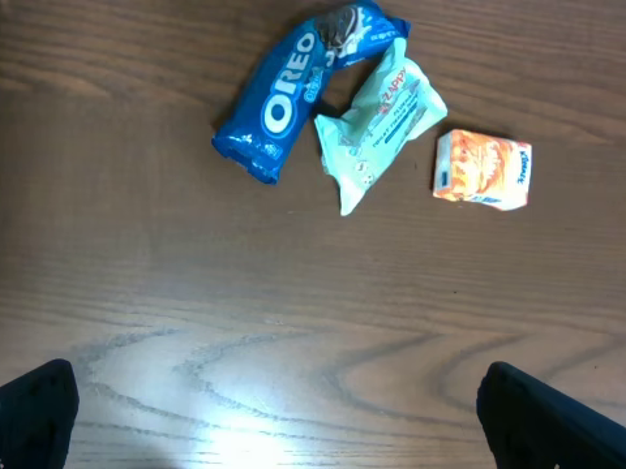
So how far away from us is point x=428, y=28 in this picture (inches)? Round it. 15
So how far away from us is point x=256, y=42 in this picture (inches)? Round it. 14
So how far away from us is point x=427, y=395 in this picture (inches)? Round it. 15
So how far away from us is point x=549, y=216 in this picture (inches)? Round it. 16
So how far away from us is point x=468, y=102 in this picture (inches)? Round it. 15
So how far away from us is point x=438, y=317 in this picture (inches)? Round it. 15
